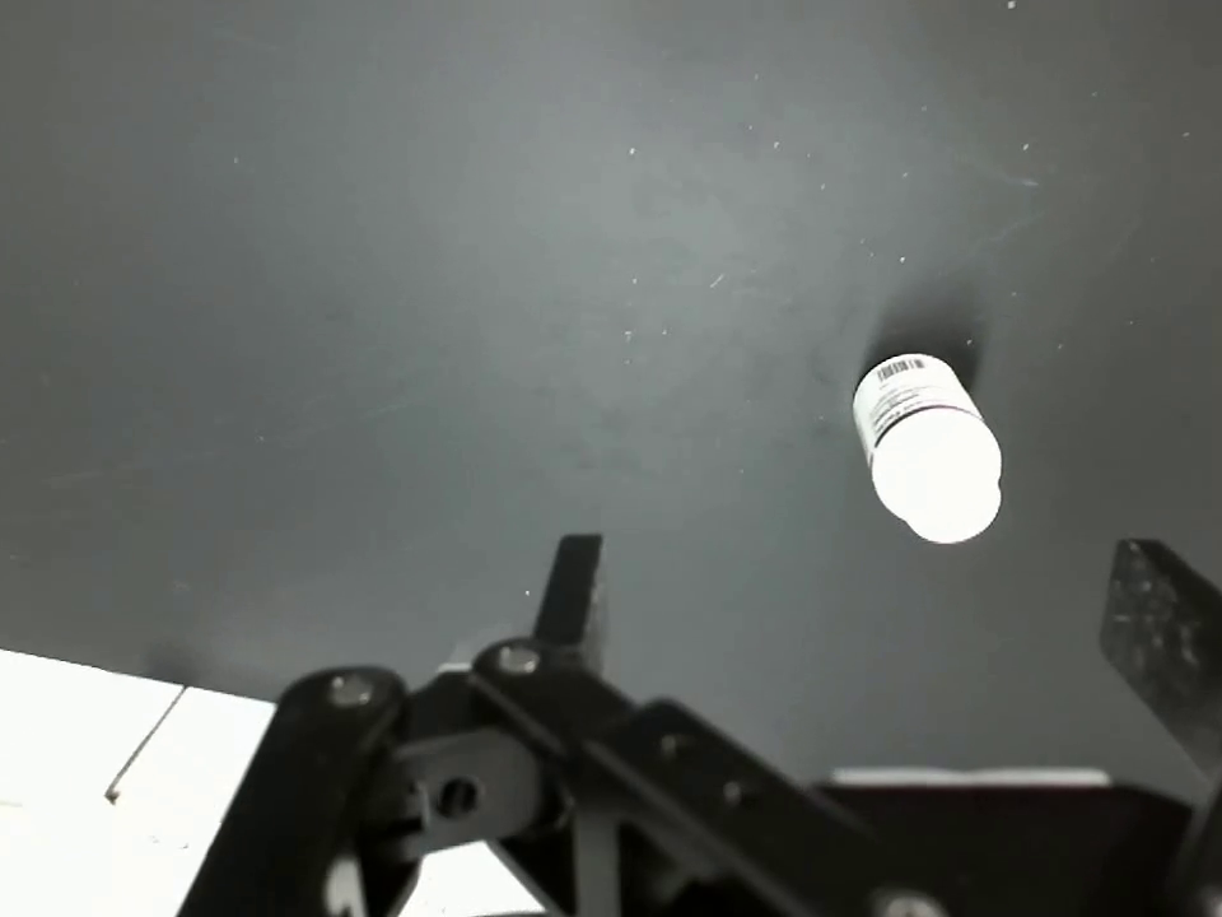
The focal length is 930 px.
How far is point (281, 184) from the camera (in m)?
0.437
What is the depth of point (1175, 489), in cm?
51.0
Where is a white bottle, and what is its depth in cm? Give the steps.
Position in the image: (922, 431)
Opposite edges: (873, 482), (981, 417)
Apparent size = √((981 − 873)² + (482 − 417)²) = 126 px
Actual size ≈ 5.5 cm
Distance from the camera = focal length × actual size / apparent size = 930 × 5.5 / 126 = 40.6 cm
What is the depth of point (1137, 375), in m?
0.477
